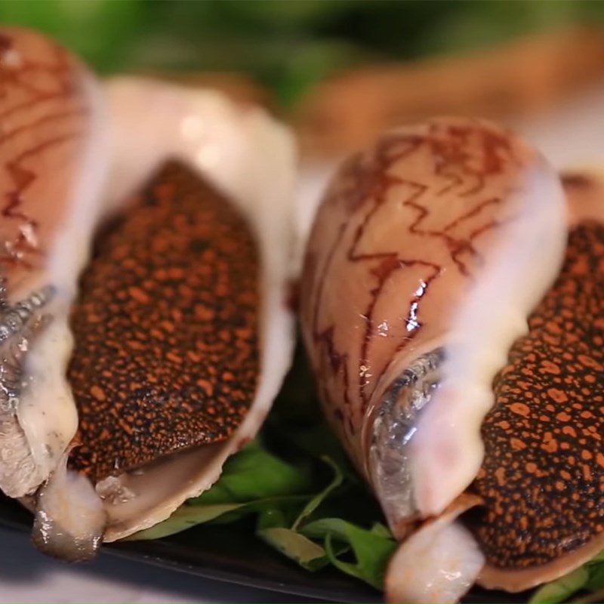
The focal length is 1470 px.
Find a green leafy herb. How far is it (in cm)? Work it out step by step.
Pixel: (255, 479)
Opposite edges: (189, 500), (302, 471)
Apparent span = sqrt((302 - 189)^2 + (500 - 471)^2) = 117 px
True span: about 2.7 cm
Distance from the camera = focal length * true span / apparent span = 1470 * 2.7 / 117 = 33.9 cm
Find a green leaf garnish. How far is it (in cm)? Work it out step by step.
Pixel: (360, 546)
Opposite edges: (309, 522), (386, 565)
Apparent span = sqrt((386 - 309)^2 + (565 - 522)^2) = 88 px
True span: about 1.9 cm
Distance from the camera = focal length * true span / apparent span = 1470 * 1.9 / 88 = 31.7 cm
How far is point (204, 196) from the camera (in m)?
0.377
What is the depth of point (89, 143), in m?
0.348
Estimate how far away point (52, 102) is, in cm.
34.3
